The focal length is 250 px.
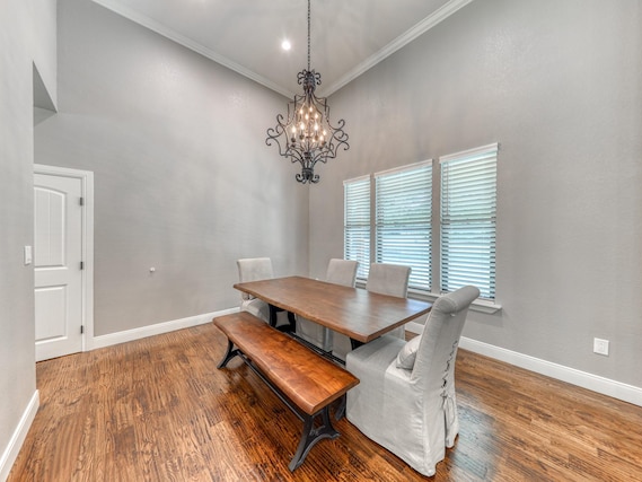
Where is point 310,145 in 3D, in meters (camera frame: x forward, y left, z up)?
(2.55, 0.10, 0.97)

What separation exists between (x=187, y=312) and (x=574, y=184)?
4638 mm

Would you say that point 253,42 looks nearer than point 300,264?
Yes

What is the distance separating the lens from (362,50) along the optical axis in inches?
144

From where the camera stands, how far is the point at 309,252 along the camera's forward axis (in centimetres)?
506

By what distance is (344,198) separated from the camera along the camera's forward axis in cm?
439

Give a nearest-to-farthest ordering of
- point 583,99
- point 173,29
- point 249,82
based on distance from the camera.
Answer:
1. point 583,99
2. point 173,29
3. point 249,82

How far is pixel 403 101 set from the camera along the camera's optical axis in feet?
11.4

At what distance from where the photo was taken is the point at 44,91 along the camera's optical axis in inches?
92.5

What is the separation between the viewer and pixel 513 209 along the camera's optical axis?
2512mm

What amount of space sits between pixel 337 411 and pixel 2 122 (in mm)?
2775

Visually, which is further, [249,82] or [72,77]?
[249,82]

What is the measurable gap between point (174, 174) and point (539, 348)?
184 inches

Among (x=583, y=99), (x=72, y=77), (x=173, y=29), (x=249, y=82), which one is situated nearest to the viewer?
(x=583, y=99)

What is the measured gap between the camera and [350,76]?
4172mm

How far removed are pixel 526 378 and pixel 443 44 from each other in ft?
12.3

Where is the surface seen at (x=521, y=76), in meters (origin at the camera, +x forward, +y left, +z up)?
(2.47, -1.99, 1.63)

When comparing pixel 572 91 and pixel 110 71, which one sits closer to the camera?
pixel 572 91

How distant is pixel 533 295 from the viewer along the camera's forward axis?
2.40 metres

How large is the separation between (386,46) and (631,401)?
4.57 meters

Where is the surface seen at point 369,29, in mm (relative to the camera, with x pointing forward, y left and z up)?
(3272, -636, 2747)

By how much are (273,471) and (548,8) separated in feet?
14.1

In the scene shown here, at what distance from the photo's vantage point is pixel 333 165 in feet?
15.0
